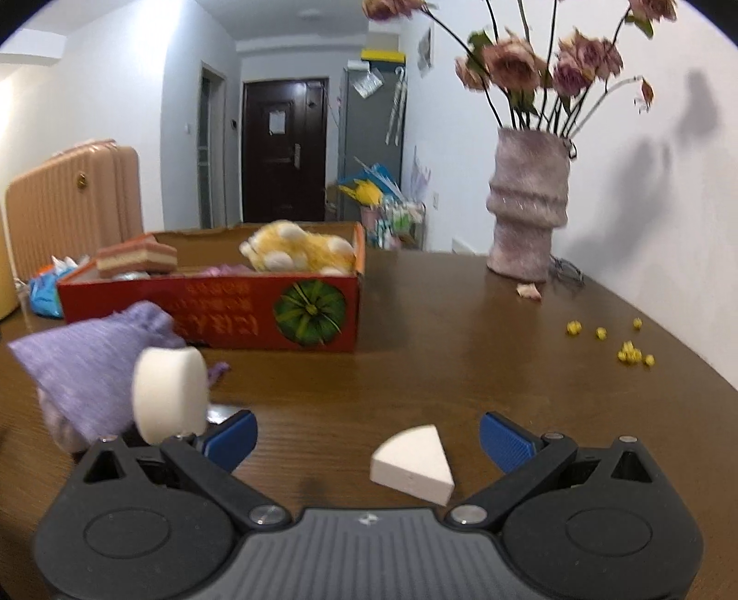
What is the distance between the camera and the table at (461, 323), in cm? 35.5 cm.
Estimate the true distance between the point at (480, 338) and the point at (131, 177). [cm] 62.9 cm.
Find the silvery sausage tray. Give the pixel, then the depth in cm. I can't spot any silvery sausage tray.
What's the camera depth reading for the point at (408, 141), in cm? 241.5 cm.
